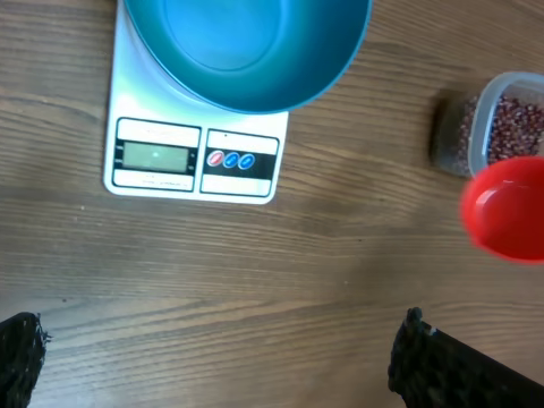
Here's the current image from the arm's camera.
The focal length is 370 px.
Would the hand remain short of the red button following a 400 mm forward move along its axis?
nope

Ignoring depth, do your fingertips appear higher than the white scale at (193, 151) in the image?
nope

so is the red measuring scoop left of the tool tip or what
nope

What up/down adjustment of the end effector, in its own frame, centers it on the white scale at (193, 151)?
down 24 mm

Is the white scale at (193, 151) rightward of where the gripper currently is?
nope

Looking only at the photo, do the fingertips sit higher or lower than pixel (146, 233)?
lower

